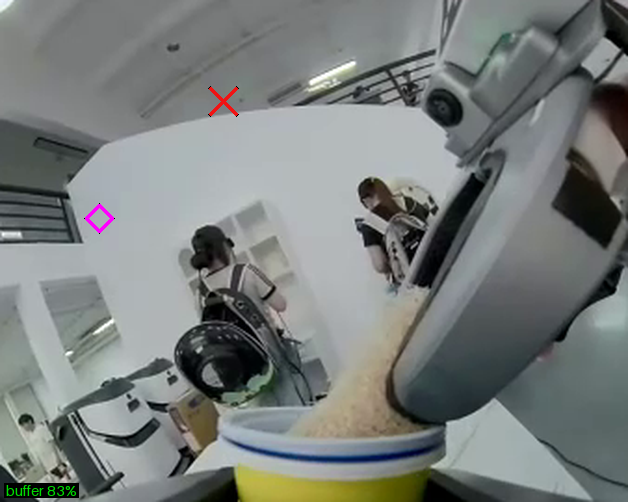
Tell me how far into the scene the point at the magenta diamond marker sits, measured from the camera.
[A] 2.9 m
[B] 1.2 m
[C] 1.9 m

[A] 2.9 m

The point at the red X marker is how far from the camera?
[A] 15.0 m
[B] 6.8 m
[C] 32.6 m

[B] 6.8 m

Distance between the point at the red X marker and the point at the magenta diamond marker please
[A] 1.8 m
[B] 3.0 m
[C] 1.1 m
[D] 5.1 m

[D] 5.1 m

